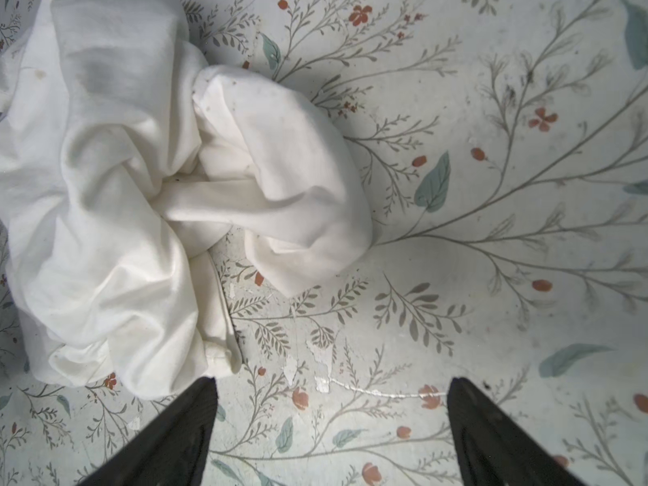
more distant of the point at (630, 231) / the point at (384, 101) - the point at (384, 101)
direct distance the point at (17, 193)–the point at (384, 101) - 28.9 centimeters
the point at (455, 180) camera depth - 15.1 centimeters
